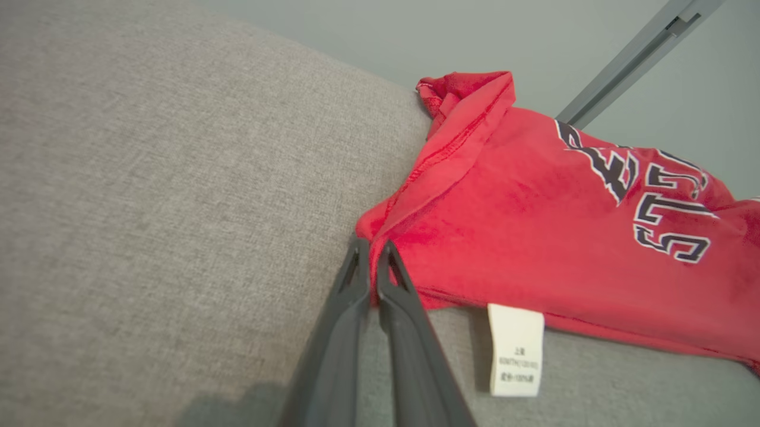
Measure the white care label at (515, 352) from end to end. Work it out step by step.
True size ≈ 3.3 cm
Endpoints: (515, 308), (515, 396)
Size in pixels = 396 − 308 = 88 px
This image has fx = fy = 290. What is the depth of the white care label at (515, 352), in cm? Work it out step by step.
Distance = focal length × true size ÷ size in pixels = 290 × 3.3 ÷ 88 = 10.9 cm
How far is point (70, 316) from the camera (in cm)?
7.9
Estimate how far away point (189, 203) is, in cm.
10.9
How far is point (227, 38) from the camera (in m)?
0.18
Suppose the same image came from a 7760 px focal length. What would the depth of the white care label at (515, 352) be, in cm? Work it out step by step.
Distance = focal length × true size ÷ size in pixels = 7760 × 3.3 ÷ 88 = 291.0 cm
